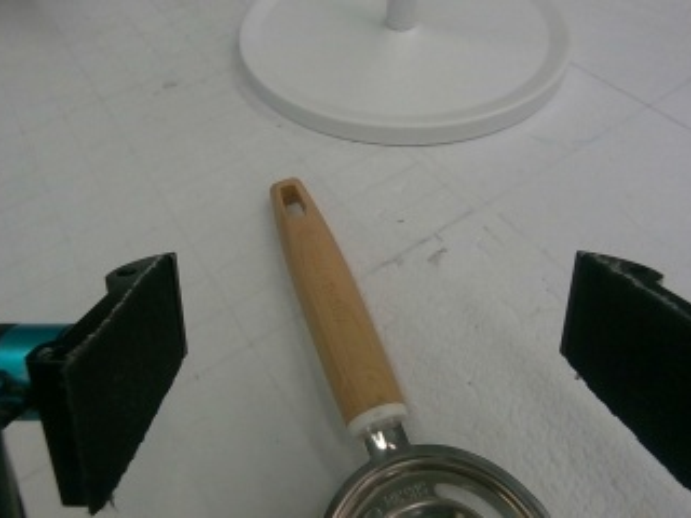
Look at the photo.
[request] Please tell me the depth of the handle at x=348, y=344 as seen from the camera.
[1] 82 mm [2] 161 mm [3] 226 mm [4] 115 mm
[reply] 2
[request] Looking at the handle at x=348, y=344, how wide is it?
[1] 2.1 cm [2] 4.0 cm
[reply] 1
